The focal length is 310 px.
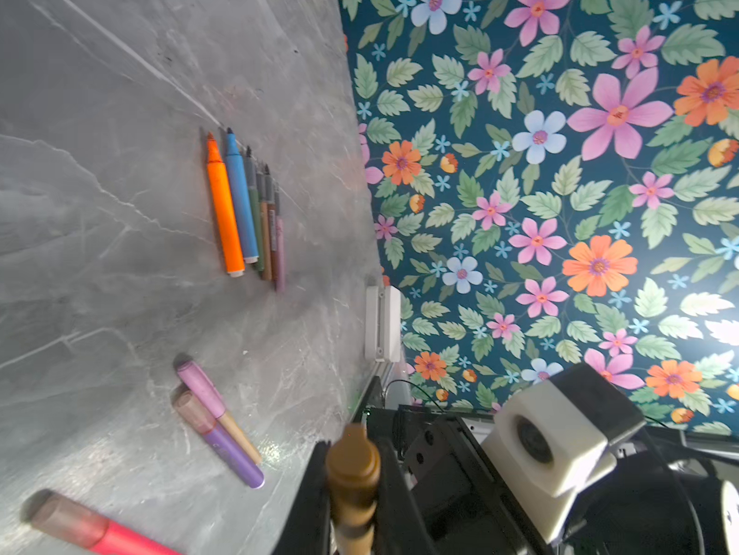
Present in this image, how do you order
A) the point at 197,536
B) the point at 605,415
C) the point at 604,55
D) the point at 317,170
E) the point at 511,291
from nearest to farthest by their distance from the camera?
the point at 605,415, the point at 197,536, the point at 317,170, the point at 604,55, the point at 511,291

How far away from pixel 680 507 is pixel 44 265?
1.219 ft

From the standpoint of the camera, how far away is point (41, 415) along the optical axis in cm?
16.3

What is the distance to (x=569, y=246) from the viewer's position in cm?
65.7

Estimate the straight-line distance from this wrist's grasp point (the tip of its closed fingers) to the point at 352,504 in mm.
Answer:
25

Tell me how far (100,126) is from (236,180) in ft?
0.357

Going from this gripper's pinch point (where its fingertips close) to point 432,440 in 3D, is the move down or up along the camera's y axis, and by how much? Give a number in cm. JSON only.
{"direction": "down", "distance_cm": 5.0}

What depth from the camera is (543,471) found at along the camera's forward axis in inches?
5.56

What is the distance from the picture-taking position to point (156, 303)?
22.8cm

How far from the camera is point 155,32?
23.9cm

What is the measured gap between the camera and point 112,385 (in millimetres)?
198

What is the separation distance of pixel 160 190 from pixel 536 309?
74.1cm

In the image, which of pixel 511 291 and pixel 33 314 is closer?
pixel 33 314

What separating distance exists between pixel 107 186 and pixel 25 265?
66mm

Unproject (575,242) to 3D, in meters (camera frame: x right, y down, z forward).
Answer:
(0.418, -0.066, 0.651)

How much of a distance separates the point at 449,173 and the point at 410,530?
2.267 feet

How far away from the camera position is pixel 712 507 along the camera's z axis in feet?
0.543

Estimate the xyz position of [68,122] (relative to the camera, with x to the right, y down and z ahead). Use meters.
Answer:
(-0.186, -0.090, 0.183)

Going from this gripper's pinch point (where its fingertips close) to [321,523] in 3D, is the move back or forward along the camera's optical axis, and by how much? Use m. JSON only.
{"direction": "back", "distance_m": 0.032}

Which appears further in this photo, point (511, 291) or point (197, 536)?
point (511, 291)

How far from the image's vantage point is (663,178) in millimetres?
572

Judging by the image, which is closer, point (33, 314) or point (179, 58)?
point (33, 314)

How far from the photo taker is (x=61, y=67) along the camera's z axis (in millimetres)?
181

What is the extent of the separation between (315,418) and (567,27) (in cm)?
71.9

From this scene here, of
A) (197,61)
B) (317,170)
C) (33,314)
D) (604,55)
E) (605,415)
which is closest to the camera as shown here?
(605,415)

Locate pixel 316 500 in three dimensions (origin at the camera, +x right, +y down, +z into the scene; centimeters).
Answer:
(-1.2, 4.5, 6.6)

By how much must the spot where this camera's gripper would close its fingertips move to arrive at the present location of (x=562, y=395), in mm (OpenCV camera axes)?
(87, -5, 42)
